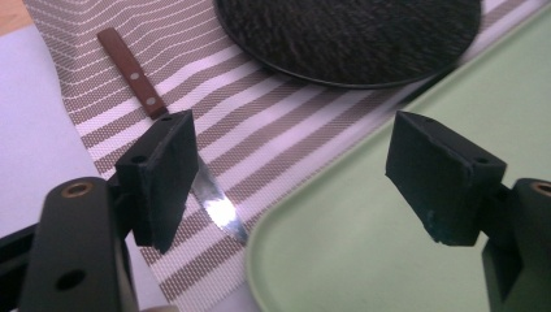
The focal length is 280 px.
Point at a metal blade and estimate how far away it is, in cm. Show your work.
Location: (215, 203)
Opposite edges: (207, 210), (225, 197)
Span in the image = √((225 − 207)² + (210 − 197)²) = 22 px
Real span ≈ 1.3 cm
Distance from the camera = focal length × real span ÷ span in the image = 280 × 1.3 ÷ 22 = 16.5 cm
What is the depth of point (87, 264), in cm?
5.1
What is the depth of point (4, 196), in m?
0.171
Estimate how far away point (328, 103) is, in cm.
20.0
